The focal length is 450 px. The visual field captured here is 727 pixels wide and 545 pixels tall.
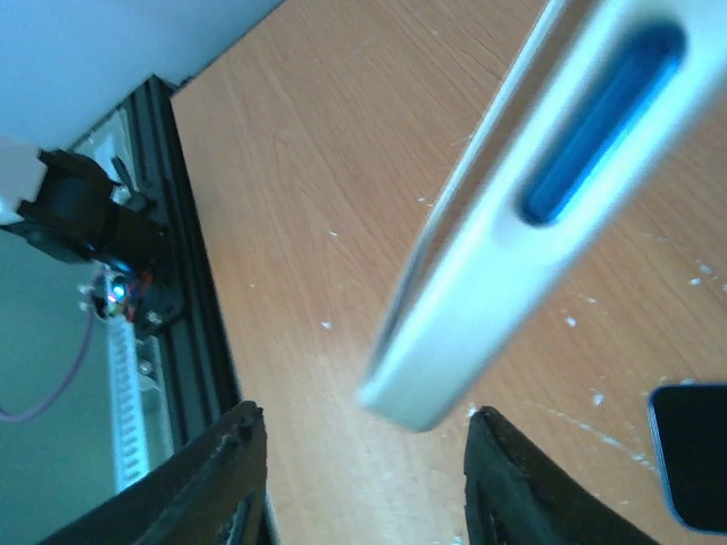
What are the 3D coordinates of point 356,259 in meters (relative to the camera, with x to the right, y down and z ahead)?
(-0.006, -0.009, 0.373)

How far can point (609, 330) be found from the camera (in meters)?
0.27

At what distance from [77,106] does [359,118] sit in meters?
0.48

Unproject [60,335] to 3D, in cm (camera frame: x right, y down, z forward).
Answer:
(-36.9, 8.0, 53.7)

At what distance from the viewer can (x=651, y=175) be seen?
11.33 inches

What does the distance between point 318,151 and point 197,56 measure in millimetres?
355

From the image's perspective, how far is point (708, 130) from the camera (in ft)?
0.92

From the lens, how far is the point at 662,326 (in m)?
0.26

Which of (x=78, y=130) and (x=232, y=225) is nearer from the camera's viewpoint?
(x=232, y=225)

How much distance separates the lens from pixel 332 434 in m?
0.33

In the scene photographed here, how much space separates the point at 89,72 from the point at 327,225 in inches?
18.82

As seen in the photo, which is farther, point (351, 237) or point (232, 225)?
point (232, 225)

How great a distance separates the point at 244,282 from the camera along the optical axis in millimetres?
424

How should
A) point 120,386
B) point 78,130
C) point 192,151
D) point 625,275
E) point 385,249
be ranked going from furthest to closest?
1. point 78,130
2. point 192,151
3. point 120,386
4. point 385,249
5. point 625,275

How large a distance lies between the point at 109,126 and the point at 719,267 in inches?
28.82

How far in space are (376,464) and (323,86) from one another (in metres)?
0.37

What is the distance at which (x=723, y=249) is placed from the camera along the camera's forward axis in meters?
0.26

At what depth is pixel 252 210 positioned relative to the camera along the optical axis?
45.2 cm

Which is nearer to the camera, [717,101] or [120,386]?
[717,101]

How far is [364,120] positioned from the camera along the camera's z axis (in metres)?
0.42

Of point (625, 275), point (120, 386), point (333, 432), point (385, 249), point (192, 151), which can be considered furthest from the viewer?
point (192, 151)

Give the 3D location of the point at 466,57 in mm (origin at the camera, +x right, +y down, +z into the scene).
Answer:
(91, -188, 389)

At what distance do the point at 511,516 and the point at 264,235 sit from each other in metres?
0.39
